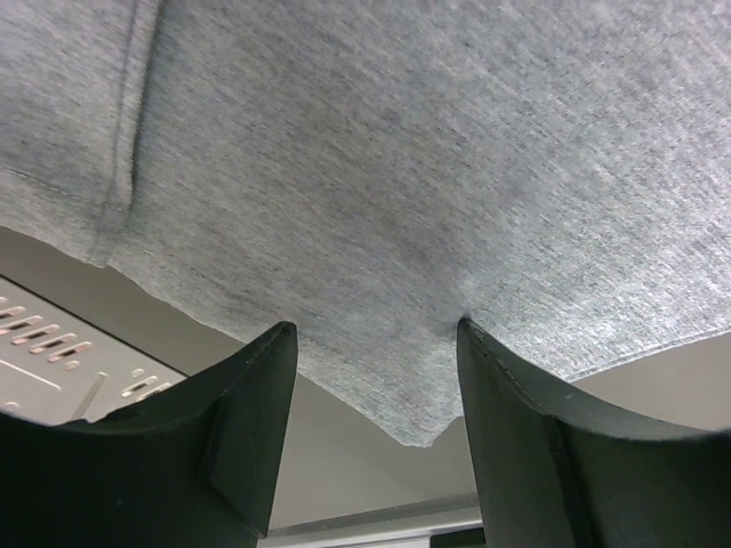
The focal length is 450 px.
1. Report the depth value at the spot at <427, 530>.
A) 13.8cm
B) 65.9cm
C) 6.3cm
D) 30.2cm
D) 30.2cm
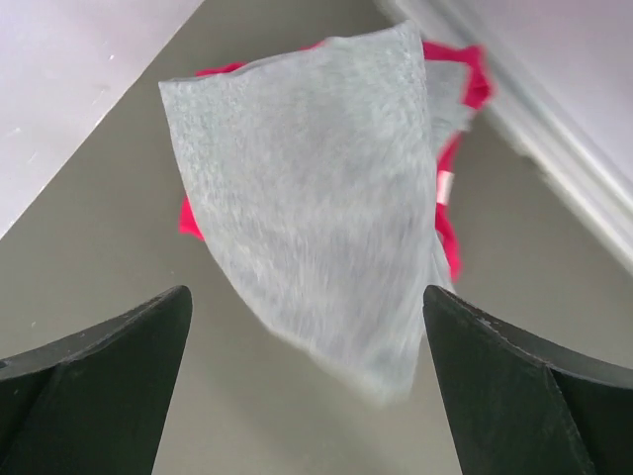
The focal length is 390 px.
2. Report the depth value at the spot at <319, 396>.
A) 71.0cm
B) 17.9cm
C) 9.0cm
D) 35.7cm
D) 35.7cm
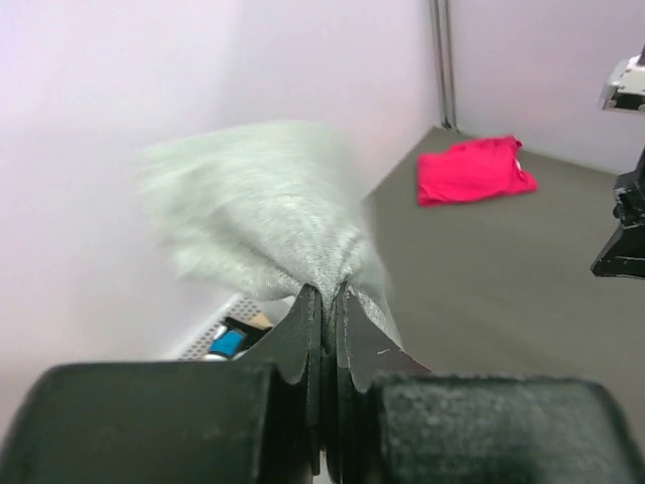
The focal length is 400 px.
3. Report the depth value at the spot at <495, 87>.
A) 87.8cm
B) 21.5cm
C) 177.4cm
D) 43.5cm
A) 87.8cm
